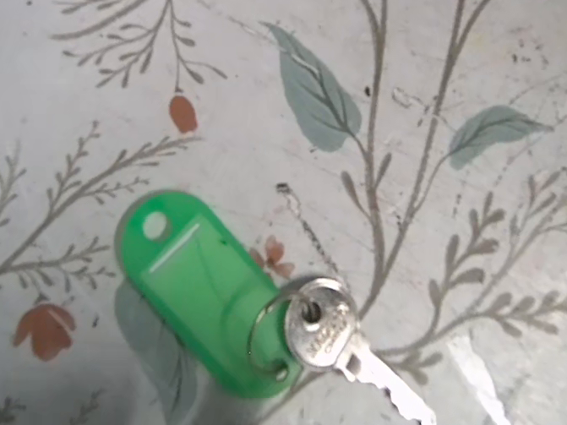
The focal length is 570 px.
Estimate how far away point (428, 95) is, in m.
0.140
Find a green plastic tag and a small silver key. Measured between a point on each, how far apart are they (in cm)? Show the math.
Green plastic tag: at (197, 276), depth ~ 12.5 cm
Small silver key: at (326, 340), depth ~ 12.9 cm
Gap across the image ~ 3.2 cm
Depth gap = 12.9 - 12.5 = 0.4 cm
Straight-line distance = sqrt(gap across the image**2 + depth gap**2) = sqrt(3.2**2 + 0.4**2) = 3.2 cm
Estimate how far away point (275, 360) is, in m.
0.125
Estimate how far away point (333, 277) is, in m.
0.131
